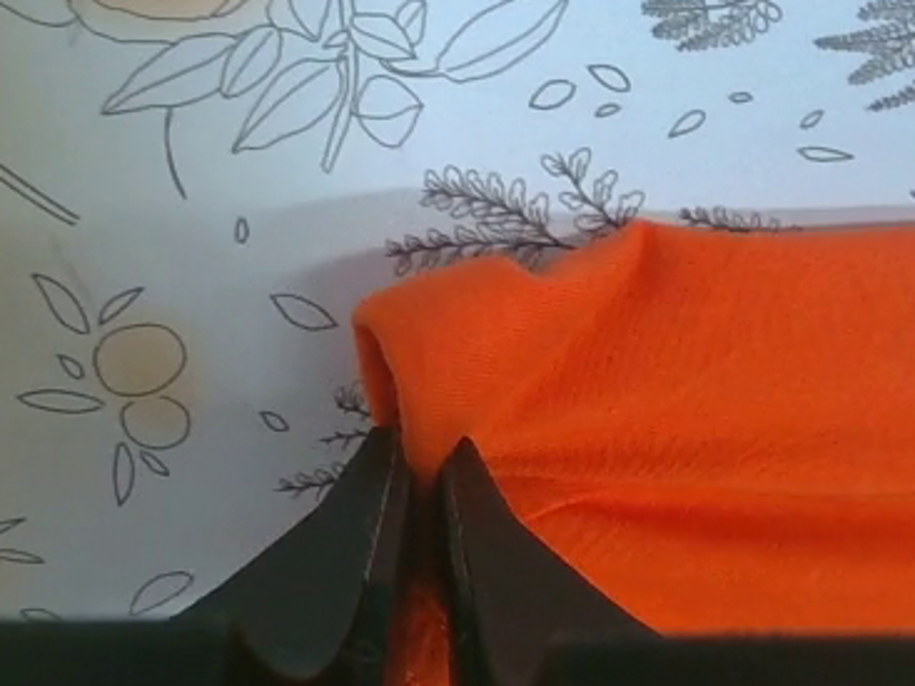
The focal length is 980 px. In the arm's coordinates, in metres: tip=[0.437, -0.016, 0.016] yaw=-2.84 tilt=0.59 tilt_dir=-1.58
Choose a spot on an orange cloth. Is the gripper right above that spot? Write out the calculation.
Orange cloth: pixel (888, 427)
Spot straight below the gripper: (420, 454)
Offset right in the image ≈ 0.078 m
Offset up in the image ≈ 0.000 m
Image right, in the arm's axes = (cos(yaw), sin(yaw)) = (cos(-2.84), sin(-2.84)) = (-0.955, -0.297)
Image up, in the arm's axes = (-sin(yaw), cos(yaw)) = (0.297, -0.955)
Move = offset right × image right + offset up × image up = 0.078 × (-0.955, -0.297) + 0.000 × (0.297, -0.955) = (-0.074, -0.023) m
Goal = tip + move = (0.437, -0.016) + (-0.074, -0.023) = (0.363, -0.039) m
Length of the move = √((-0.074)² + (-0.023)²) = 0.077 m
Lined up (within 0.02 m)? 0.077 ≥ 0.02, so no
